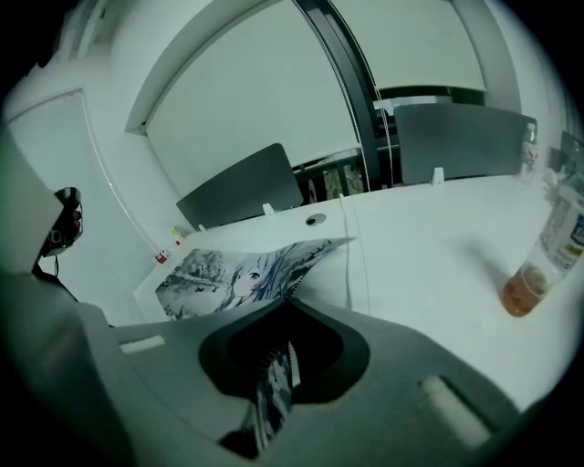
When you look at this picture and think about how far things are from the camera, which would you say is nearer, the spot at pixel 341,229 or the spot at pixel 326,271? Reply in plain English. Between the spot at pixel 341,229 and the spot at pixel 326,271, the one that comes first in depth is the spot at pixel 326,271.
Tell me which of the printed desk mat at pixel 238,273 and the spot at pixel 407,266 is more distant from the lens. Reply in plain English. Measured from the camera, the farther of the printed desk mat at pixel 238,273 and the spot at pixel 407,266 is the printed desk mat at pixel 238,273.
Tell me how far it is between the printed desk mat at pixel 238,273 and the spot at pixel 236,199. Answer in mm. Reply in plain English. Straight-line distance, the printed desk mat at pixel 238,273 to the spot at pixel 236,199: 358 millimeters.
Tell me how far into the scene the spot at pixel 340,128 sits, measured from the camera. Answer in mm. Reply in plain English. The depth of the spot at pixel 340,128 is 462 millimeters.
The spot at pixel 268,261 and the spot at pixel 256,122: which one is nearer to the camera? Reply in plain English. Between the spot at pixel 268,261 and the spot at pixel 256,122, the one more in the foreground is the spot at pixel 268,261.
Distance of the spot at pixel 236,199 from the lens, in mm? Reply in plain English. The spot at pixel 236,199 sits 587 millimeters from the camera.
